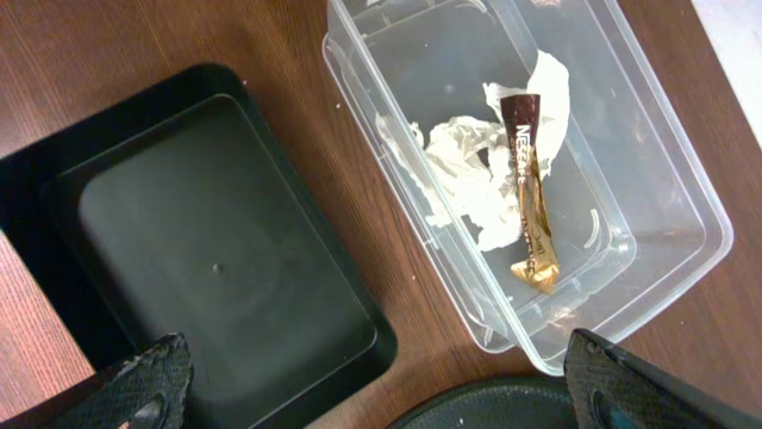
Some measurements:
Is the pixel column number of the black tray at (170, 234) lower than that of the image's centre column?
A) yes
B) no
A
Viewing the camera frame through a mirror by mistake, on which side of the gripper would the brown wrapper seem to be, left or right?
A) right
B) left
B
